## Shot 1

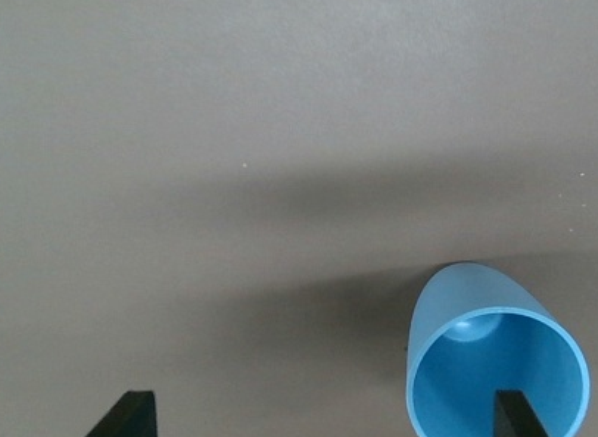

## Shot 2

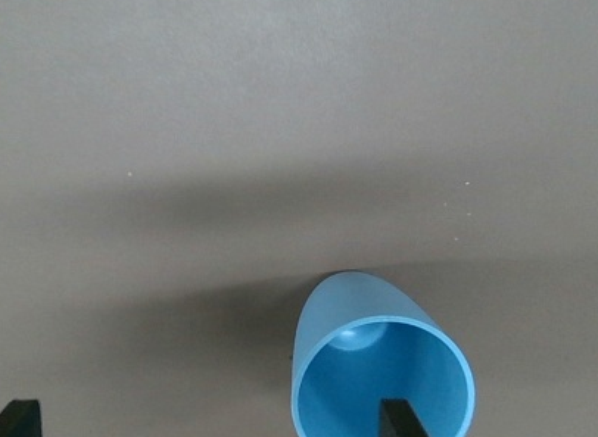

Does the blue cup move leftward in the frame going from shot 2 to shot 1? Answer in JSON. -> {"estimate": "no"}
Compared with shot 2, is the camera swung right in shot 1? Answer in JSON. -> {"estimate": "no"}
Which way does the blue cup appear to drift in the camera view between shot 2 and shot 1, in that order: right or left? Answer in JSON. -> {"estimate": "right"}
